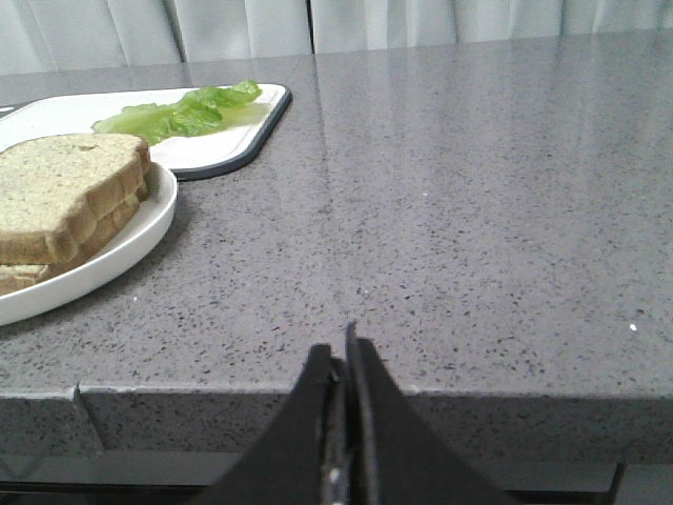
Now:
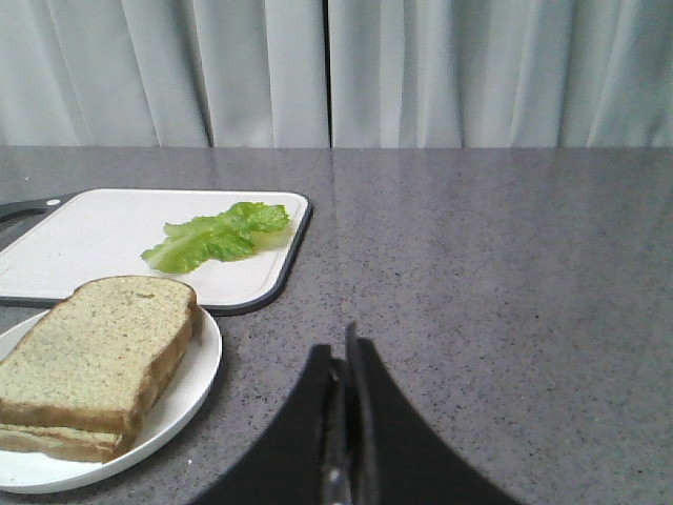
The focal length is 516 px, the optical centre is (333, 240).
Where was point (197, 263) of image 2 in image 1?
[158, 139]
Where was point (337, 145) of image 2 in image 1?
[319, 51]
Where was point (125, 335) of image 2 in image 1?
[59, 174]
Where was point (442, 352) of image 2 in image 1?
[440, 191]
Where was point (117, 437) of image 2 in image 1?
[42, 267]
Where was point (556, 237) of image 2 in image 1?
[566, 96]
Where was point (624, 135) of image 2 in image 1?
[632, 17]
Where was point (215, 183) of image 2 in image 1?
[184, 85]
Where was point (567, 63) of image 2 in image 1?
out of view
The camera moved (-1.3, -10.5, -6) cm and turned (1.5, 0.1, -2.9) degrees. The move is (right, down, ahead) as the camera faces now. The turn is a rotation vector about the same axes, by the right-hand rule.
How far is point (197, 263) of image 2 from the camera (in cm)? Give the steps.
In image 1: (158, 139)
Lens distortion: small
Corrected for the turn = (158, 139) rotated by (-1.5, -0.1, 2.9) degrees = (163, 144)
Parallax in y = 144 − 263 = -119 px
Pixels from centre = 144 − 240 = -96 px
Depth = (focal length × move down − pixels from centre × move ahead) / parallax = (516 × (-10.5) − (-96) × (-6)) / (-119) = (-5418 − 576) / (-119) = -5994 / (-119) = 50.4 cm
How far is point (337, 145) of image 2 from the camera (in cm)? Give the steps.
In image 1: (319, 51)
Lens distortion: small
Corrected for the turn = (319, 51) rotated by (-1.5, -0.1, 2.9) degrees = (327, 66)
Parallax in y = 66 − 145 = -79 px
Pixels from centre = 66 − 240 = -174 px
Depth = (focal length × move down − pixels from centre × move ahead) / parallax = (516 × (-10.5) − (-174) × (-6)) / (-79) = (-5418 − 1044) / (-79) = -6462 / (-79) = 81.8 cm
